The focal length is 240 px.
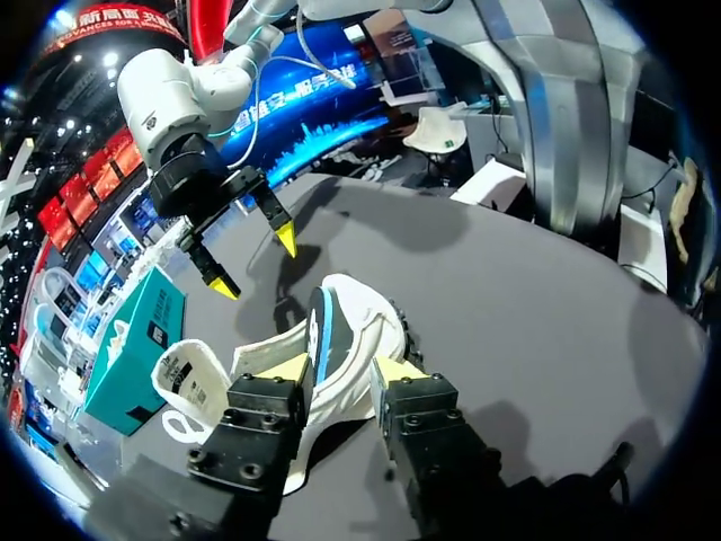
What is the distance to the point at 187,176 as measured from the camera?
153 mm

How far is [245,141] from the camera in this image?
171.3 cm

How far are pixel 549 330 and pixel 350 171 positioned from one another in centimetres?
294.0

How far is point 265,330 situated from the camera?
35.2 centimetres

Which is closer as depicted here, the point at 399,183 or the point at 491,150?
the point at 491,150

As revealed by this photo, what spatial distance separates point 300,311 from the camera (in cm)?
35.1

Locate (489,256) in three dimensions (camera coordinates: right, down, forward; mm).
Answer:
(178, -17, 273)

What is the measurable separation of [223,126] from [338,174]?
2.797 m

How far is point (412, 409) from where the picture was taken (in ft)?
0.236

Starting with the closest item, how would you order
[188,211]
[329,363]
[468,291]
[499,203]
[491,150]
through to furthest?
[329,363]
[188,211]
[468,291]
[499,203]
[491,150]

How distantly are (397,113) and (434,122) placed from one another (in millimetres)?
1997

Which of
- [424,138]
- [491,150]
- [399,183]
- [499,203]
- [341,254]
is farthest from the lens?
[399,183]

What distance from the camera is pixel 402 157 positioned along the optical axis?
255.8cm

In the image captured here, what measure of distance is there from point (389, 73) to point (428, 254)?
4.787 metres

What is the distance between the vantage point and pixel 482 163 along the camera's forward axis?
950mm

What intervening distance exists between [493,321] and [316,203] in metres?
0.531

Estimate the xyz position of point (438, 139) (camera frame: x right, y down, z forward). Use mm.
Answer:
(704, -1064, 1650)

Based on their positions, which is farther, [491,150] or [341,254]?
[491,150]

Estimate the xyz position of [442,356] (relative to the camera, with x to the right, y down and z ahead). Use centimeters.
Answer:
(9.0, 8.8, 21.7)

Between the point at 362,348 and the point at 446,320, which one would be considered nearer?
the point at 362,348

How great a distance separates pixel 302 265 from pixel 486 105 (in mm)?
1193

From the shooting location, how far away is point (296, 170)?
6.848ft

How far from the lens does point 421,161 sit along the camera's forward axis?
227.2cm
